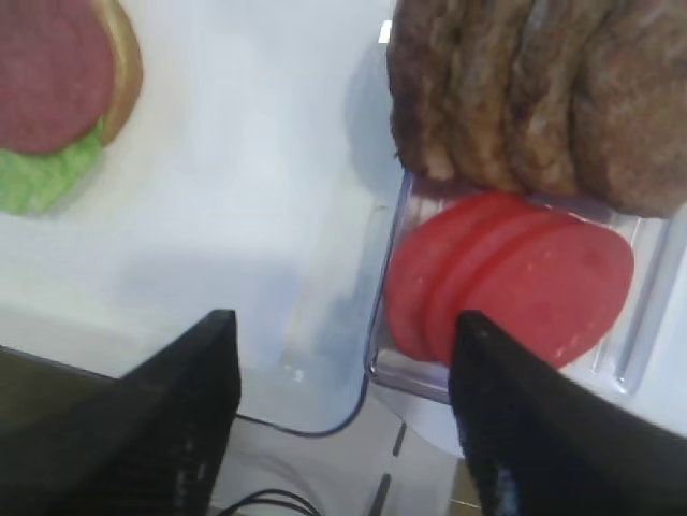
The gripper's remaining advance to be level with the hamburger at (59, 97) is 158 millimeters.
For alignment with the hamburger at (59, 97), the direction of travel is left.
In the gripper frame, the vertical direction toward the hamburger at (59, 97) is up.
